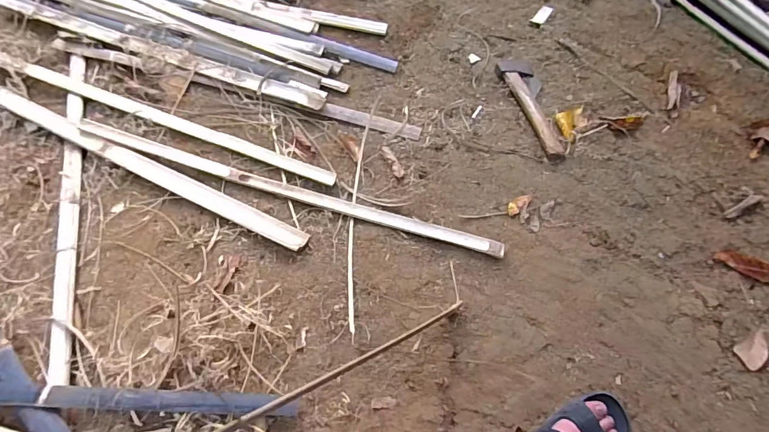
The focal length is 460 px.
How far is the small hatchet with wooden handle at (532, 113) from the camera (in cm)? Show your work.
Edges: (503, 60), (563, 157)
True size ~ 25.0 cm
Size in pixels = sqrt((563 - 503)**2 + (157 - 60)**2) = 114 px
Distance from the camera = focal length * true size / size in pixels = 460 * 25.0 / 114 = 100.9 cm
